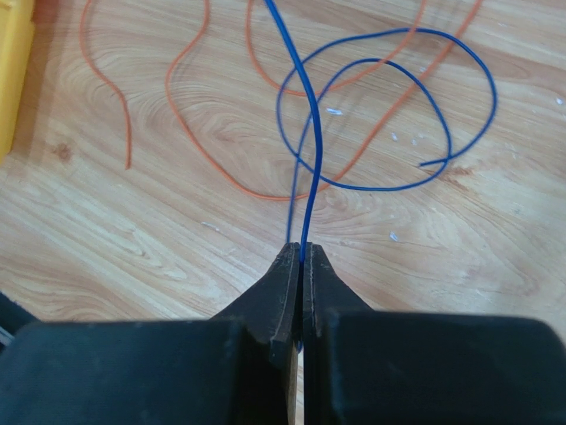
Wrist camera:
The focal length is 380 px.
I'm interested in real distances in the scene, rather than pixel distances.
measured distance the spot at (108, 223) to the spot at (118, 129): 6.5 cm
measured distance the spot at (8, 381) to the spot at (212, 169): 21.6 cm
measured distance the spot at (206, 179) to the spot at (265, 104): 6.0 cm
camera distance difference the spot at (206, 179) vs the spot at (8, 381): 21.2 cm
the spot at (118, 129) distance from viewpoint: 26.8 cm
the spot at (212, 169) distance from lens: 24.3 cm
